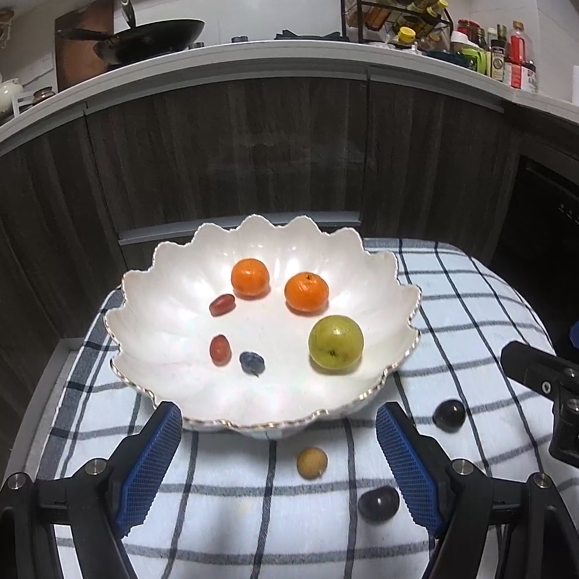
**Suppose the image were accidentally flipped horizontally. Would the dark grape at (377, 504) then show up to the right or left of the blueberry?
A) left
B) right**
A) left

**A caption banner slides in from one edge of the photo. From which edge, top or bottom, must it come to cover the blueberry before the tan round fruit at (311, 462)?
A) top
B) bottom**
A) top

**Explaining to a person looking back at the camera: is the dark grape at (377, 504) on their right or left relative to the blueberry?
A) right
B) left**
B) left

